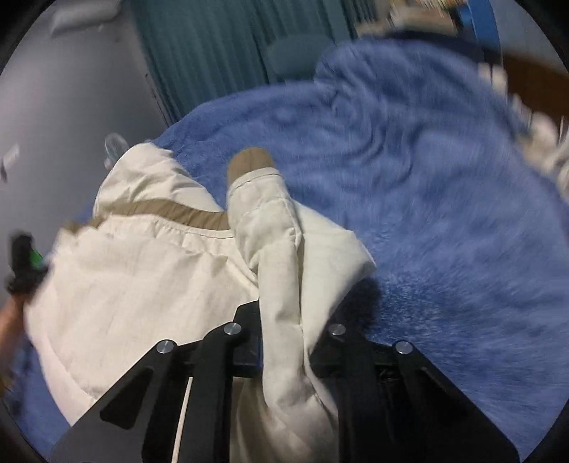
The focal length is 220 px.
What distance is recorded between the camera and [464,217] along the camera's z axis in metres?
0.161

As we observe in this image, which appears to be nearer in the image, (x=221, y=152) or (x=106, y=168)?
(x=221, y=152)

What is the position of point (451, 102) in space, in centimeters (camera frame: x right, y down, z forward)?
(31.0, -24.5, 26.1)

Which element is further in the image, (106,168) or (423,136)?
(106,168)

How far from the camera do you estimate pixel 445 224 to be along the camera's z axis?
0.176 meters

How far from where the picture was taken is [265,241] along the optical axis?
0.114 m

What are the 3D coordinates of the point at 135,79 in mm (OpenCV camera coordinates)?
(-1650, -1700, 1520)

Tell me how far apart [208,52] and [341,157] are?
2122 mm

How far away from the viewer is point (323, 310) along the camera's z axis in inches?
3.50

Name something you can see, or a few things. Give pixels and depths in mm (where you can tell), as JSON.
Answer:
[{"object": "grey wall", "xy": [53, 125]}, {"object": "blanket", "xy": [443, 213], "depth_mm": 186}]

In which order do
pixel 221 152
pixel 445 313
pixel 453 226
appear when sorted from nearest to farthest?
pixel 445 313 < pixel 453 226 < pixel 221 152

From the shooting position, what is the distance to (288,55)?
85.3 centimetres

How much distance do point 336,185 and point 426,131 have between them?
18.9 cm

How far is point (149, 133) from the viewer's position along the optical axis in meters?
1.896

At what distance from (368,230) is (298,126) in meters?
0.315

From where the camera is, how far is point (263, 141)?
444 millimetres

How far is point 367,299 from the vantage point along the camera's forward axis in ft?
0.515

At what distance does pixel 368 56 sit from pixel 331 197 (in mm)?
456
